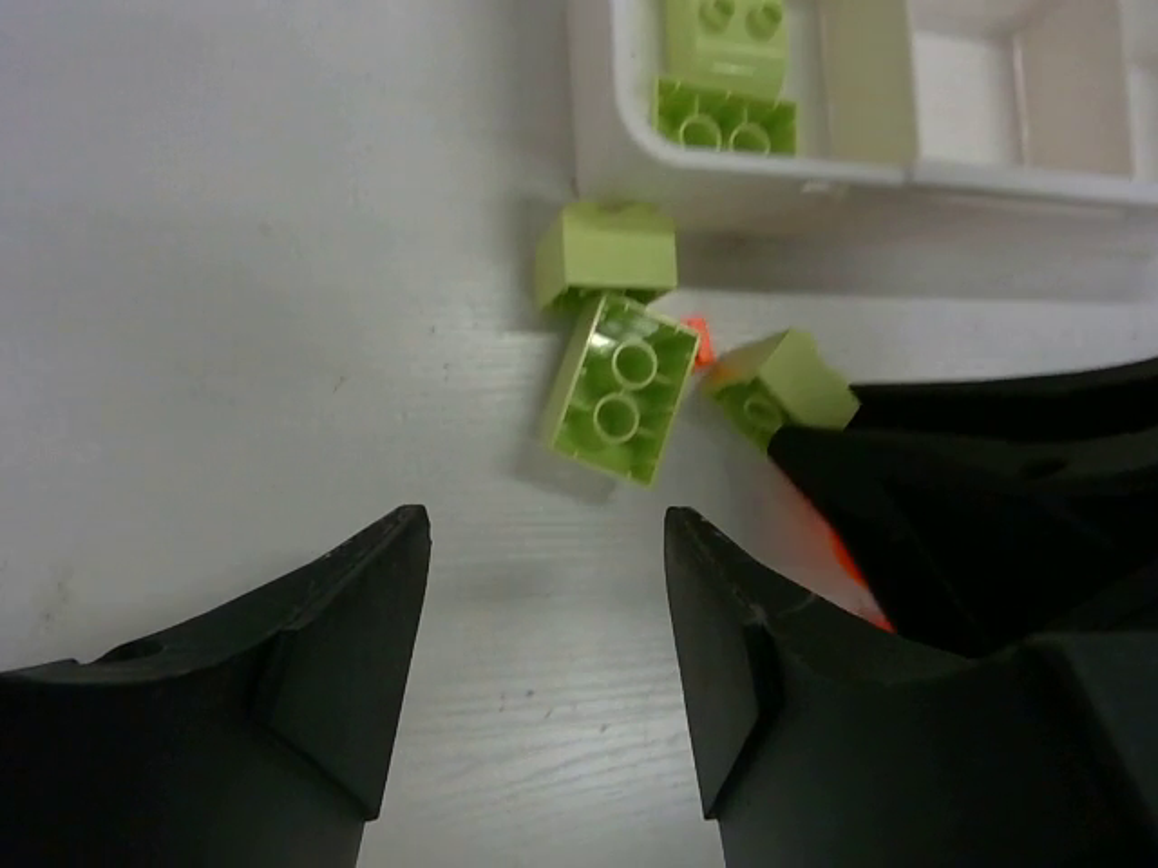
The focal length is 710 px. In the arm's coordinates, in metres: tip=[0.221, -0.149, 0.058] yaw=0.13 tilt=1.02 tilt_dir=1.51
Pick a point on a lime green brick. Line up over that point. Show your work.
Lime green brick: pixel (628, 360)
Going straight down, the gripper lands at: (505, 519)
Error right in the picture ≈ 0.030 m
Error up in the picture ≈ 0.043 m
Picture right, in the arm's axes = (cos(yaw), sin(yaw)) = (cos(0.13), sin(0.13)) = (0.992, 0.130)
Picture up, in the arm's axes = (-sin(yaw), cos(yaw)) = (-0.130, 0.992)
Move = error right · picture right + error up · picture up = 0.030 · (0.992, 0.130) + 0.043 · (-0.130, 0.992) = (0.024, 0.047) m
Goal = tip + move = (0.221, -0.149) + (0.024, 0.047) = (0.245, -0.102) m
Length of the move = √(0.024² + 0.047²) = 0.053 m
Lined up to begin with (within 0.02 m)? 0.053 ≥ 0.02, so no
